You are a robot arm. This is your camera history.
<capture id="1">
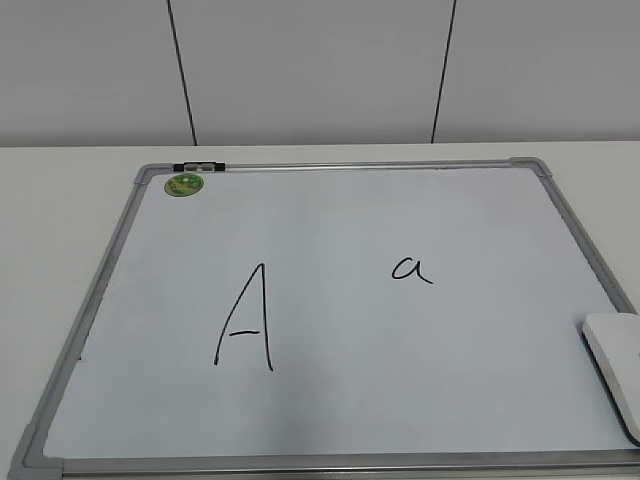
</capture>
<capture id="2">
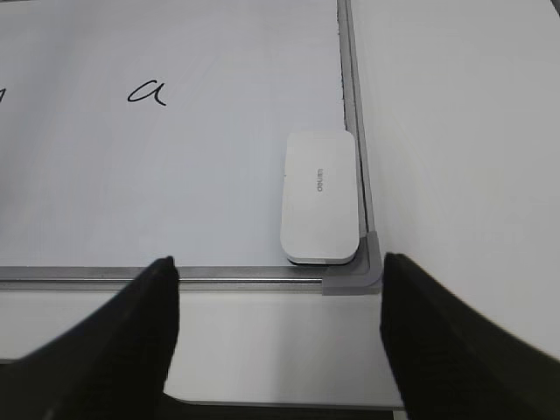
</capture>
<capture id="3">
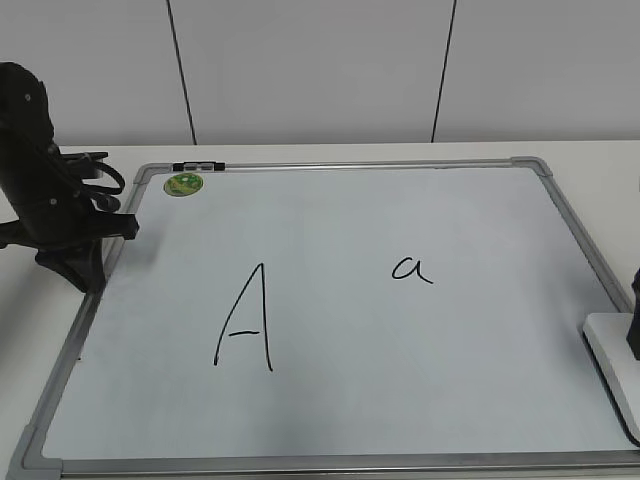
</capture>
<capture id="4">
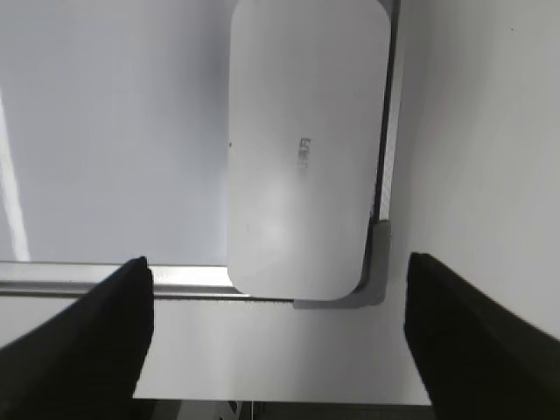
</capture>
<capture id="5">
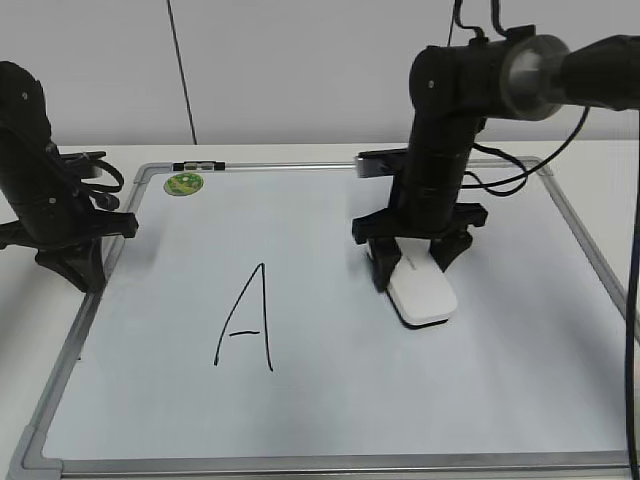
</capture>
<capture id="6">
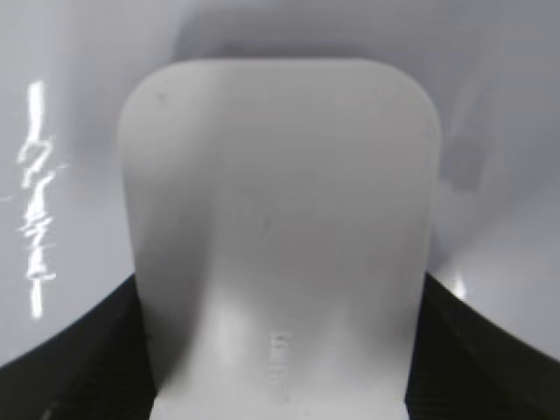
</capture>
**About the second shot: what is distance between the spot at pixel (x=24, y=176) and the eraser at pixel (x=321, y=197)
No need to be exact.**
30 cm

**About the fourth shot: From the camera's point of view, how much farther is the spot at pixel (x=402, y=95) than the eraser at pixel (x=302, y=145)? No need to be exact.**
3 cm

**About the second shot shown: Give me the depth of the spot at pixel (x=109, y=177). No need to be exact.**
42 cm

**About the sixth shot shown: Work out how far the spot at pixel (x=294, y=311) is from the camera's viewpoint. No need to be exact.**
9 cm

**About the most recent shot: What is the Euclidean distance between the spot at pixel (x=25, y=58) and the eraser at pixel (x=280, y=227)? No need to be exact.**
9 cm

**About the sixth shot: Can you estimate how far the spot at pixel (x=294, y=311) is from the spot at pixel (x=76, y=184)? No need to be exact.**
9 cm

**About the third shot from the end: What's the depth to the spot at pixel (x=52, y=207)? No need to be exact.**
22 cm

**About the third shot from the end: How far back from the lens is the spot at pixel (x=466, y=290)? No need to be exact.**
9 cm

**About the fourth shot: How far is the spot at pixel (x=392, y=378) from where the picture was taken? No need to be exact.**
26 cm

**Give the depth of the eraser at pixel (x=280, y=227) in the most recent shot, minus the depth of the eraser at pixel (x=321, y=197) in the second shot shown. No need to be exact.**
-26 cm

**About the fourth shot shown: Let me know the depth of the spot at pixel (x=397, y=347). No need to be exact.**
25 cm

